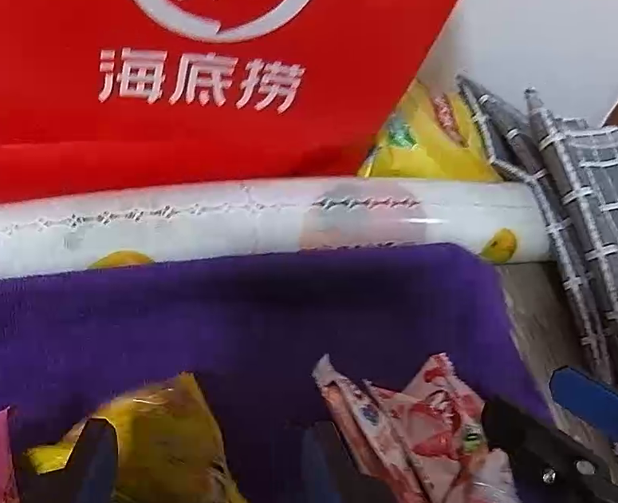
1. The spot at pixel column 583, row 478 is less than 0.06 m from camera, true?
Nope.
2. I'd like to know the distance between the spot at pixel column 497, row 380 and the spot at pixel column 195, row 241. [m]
Approx. 0.179 m.
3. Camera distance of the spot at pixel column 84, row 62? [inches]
Approx. 7.4 in.
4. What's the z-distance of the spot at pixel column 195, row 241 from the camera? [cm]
Approx. 21.7 cm.
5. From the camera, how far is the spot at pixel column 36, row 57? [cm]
Approx. 17.5 cm.
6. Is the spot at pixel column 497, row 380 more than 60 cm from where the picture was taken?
Nope.
